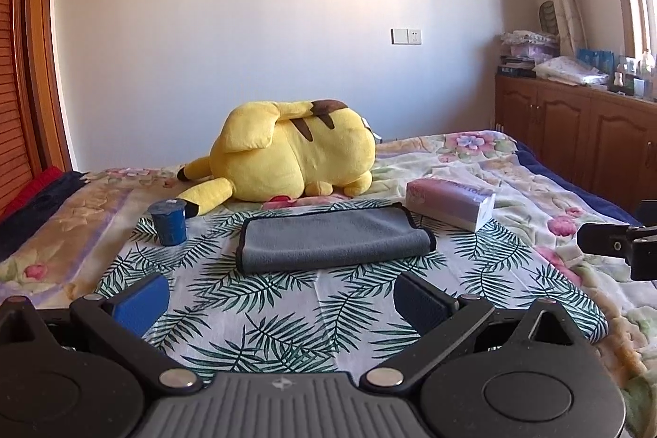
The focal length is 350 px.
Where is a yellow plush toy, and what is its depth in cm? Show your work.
Location: (271, 149)
Edge pixels: (269, 102), (280, 195)
Span in the image = sqrt((280 - 269)^2 + (195 - 102)^2) = 94 px
Actual span: about 21.1 cm
Depth = focal length * actual span / span in the image = 350 * 21.1 / 94 = 78.6 cm
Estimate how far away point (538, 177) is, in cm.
77.3
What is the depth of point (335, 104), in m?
0.800
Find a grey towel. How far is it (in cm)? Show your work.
Location: (318, 240)
Edge pixels: (238, 248), (427, 229)
Span in the image = sqrt((427 - 238)^2 + (248 - 229)^2) = 190 px
Actual span: about 28.1 cm
Depth = focal length * actual span / span in the image = 350 * 28.1 / 190 = 51.8 cm
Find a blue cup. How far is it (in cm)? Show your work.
Location: (166, 213)
Edge pixels: (166, 200), (167, 246)
Span in the image = sqrt((167 - 166)^2 + (246 - 200)^2) = 46 px
Actual span: about 7.9 cm
Depth = focal length * actual span / span in the image = 350 * 7.9 / 46 = 60.1 cm
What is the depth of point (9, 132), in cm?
67.3
